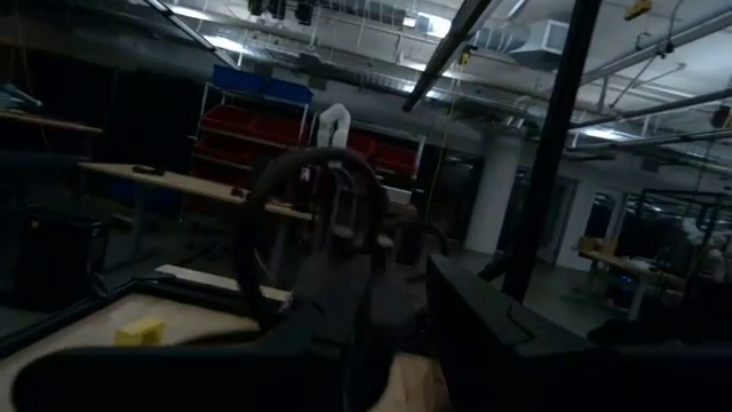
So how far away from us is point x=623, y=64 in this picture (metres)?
3.26
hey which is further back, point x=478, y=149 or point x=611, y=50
point x=478, y=149
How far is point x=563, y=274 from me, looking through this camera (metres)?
5.04
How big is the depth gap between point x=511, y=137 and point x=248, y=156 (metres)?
1.33
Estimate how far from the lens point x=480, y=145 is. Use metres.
5.10
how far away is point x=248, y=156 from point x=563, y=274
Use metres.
4.33
